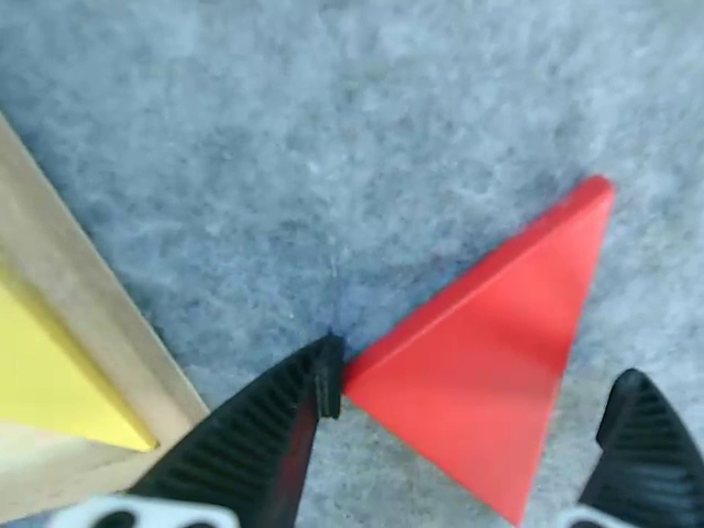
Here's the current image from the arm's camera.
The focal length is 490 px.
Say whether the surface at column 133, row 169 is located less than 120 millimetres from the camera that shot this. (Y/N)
Y
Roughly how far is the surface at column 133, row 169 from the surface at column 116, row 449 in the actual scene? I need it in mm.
70 millimetres
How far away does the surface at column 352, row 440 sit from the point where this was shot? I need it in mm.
129 millimetres
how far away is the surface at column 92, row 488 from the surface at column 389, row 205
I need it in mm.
100 millimetres
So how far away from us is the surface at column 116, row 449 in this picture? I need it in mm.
119 millimetres
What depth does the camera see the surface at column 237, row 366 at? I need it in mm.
115 millimetres
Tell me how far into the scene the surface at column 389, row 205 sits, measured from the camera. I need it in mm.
97 millimetres
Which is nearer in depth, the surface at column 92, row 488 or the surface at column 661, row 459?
the surface at column 661, row 459
